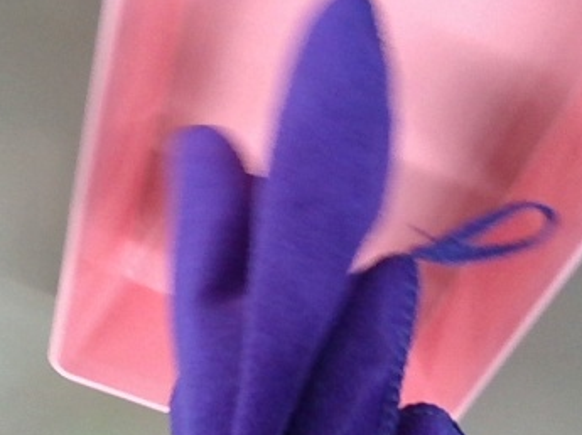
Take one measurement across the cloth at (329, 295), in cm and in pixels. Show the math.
True size ≈ 6.7 cm
Edges: (177, 332), (418, 275)
Size in the image = √((418 - 177)² + (332 - 275)²) = 248 px
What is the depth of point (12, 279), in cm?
50.4
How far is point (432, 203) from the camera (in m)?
0.414
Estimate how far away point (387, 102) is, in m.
0.163
